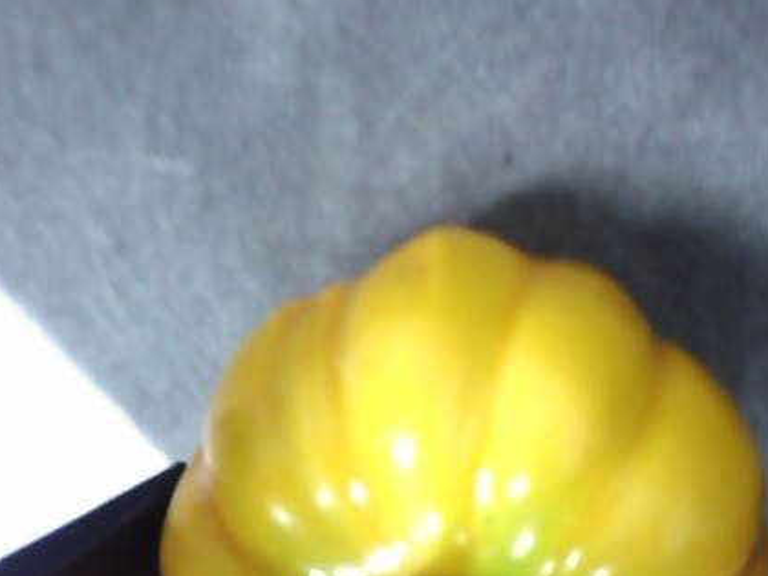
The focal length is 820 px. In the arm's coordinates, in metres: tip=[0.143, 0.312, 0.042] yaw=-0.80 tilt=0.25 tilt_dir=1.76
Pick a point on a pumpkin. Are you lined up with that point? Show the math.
Pumpkin: pixel (470, 478)
Where the gripper would land: (507, 488)
Offset right in the image ≈ 0.003 m
Offset up in the image ≈ 0.017 m
Image right, in the arm's axes = (cos(yaw), sin(yaw)) = (cos(-0.80), sin(-0.80)) = (0.697, -0.717)
Image up, in the arm's axes = (-sin(yaw), cos(yaw)) = (0.717, 0.697)
Move = offset right * image right + offset up * image up = 0.003 * (0.697, -0.717) + 0.017 * (0.717, 0.697) = (0.014, 0.010) m
Goal = tip + move = (0.143, 0.312) + (0.014, 0.010) = (0.157, 0.322) m
Distance to move = sqrt(0.014^2 + 0.010^2) = 0.017 m
Lined up (within 0.02 m)? 0.017 < 0.02, so yes
